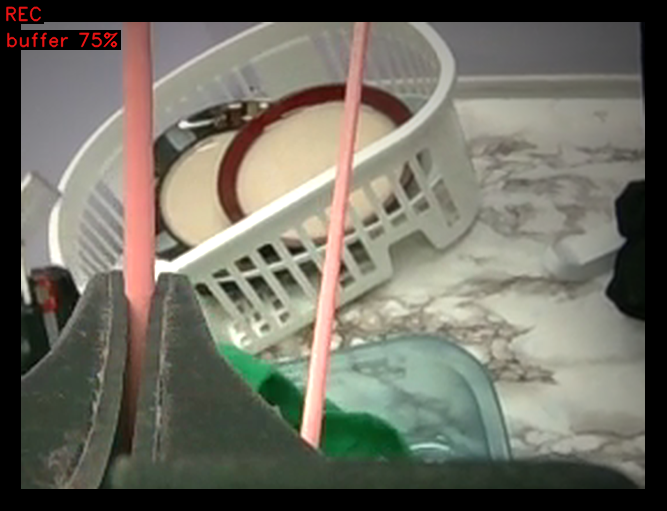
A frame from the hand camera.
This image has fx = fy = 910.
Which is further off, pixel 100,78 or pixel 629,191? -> Pixel 100,78.
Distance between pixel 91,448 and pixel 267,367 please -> Approximately 61 cm.
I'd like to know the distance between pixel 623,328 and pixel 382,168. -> Approximately 22 cm.
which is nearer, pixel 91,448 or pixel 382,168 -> Pixel 91,448.
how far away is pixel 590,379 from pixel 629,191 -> Approximately 15 cm.
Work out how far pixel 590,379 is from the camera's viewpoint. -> Approximately 72 cm.
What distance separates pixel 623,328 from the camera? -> Approximately 74 cm.
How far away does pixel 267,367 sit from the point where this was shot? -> Approximately 69 cm.
